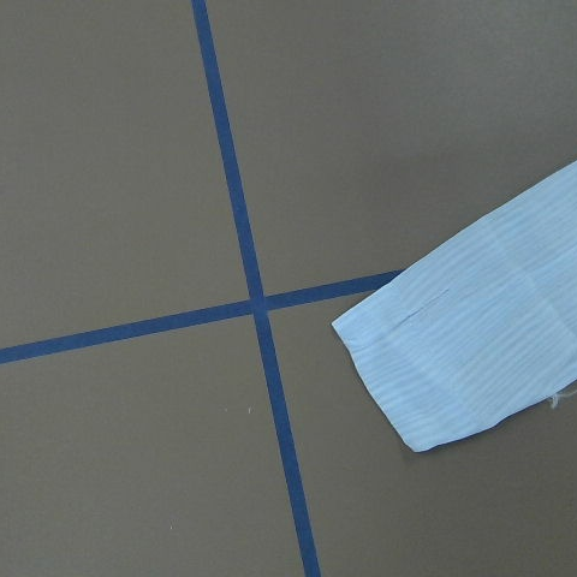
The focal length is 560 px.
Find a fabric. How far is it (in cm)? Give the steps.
Pixel: (498, 319)
Endpoints: (467, 229), (563, 387)
Size in pixels = √((563 - 467)² + (387 - 229)²) = 185 px
Actual size ≈ 12.0 cm
Depth = focal length · actual size / size in pixels = 560 · 12.0 / 185 = 36.3 cm
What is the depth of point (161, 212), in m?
0.385
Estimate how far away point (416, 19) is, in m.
0.398
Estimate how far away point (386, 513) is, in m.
0.359
